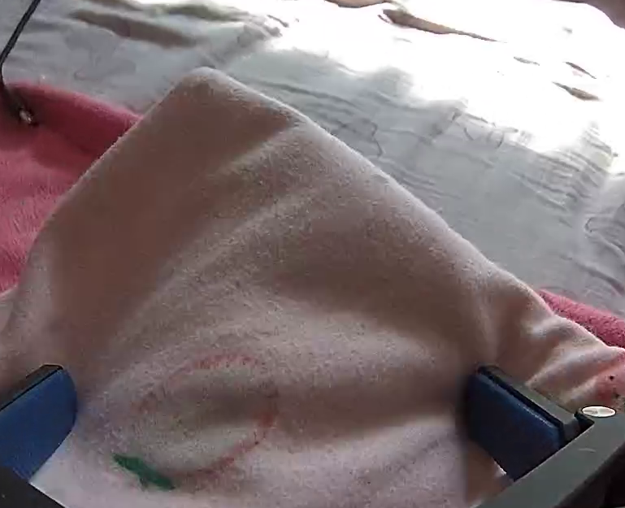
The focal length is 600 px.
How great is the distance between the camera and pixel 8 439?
9.6 cm

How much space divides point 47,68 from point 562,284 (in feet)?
0.856

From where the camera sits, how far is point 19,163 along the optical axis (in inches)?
8.64

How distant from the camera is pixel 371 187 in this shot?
0.466 feet

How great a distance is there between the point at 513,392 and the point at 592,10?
42.7cm

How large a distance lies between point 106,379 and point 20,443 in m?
0.024

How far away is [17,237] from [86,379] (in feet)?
0.329

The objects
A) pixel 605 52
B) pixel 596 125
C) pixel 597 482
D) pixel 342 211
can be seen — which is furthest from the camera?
pixel 605 52

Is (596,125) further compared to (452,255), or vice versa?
(596,125)

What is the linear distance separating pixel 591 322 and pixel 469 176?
0.299 feet

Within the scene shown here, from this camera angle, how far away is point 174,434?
0.358 ft

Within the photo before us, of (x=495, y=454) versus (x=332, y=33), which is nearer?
(x=495, y=454)

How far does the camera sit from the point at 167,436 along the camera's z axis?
0.358 ft

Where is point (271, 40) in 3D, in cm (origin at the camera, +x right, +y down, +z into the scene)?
(-2.2, -11.7, 32.0)

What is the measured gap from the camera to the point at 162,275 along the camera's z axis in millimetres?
131

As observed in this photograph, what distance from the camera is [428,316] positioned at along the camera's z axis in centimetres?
13.3

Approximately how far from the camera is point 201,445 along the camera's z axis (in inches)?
4.27

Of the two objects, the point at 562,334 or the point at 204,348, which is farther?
the point at 562,334

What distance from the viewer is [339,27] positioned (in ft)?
1.108

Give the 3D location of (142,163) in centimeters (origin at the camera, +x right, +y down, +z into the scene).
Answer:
(-4.1, -2.2, 14.4)

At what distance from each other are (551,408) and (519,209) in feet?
0.551

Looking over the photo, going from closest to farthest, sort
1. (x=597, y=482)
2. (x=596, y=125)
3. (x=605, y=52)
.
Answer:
(x=597, y=482), (x=596, y=125), (x=605, y=52)

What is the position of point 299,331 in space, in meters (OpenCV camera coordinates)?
(-0.003, 0.016, 0.124)
